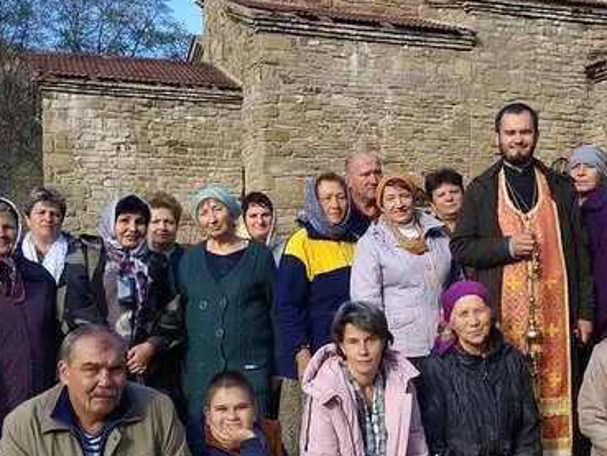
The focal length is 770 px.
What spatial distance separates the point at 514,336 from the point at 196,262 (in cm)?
168

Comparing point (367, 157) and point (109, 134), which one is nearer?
point (367, 157)

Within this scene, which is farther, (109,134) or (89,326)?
(109,134)

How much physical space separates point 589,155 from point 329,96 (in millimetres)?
9593

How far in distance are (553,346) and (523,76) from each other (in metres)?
11.6

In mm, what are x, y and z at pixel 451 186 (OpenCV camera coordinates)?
(826, -228, 4210)

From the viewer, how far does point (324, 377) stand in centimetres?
318

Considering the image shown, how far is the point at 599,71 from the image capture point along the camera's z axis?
14.5 m

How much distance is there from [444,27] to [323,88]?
101 inches

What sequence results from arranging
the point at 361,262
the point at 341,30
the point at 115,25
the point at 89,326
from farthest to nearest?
the point at 115,25 > the point at 341,30 > the point at 361,262 > the point at 89,326

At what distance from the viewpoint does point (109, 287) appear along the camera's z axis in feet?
13.2

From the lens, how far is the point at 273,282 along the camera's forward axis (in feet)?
13.4

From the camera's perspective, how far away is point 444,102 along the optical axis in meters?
14.2

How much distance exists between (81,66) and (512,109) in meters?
12.6

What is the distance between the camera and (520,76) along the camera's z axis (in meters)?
14.5

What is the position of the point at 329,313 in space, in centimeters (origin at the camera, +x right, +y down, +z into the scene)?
(14, 45, 398)

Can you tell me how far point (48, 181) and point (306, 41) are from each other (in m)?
5.34

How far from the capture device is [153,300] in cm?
408

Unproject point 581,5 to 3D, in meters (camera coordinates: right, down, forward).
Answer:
(5.47, -4.37, 14.82)

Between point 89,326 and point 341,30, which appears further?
point 341,30

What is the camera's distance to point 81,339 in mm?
2862

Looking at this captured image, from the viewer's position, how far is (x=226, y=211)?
4.06m

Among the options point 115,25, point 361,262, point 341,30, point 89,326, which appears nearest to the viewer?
point 89,326
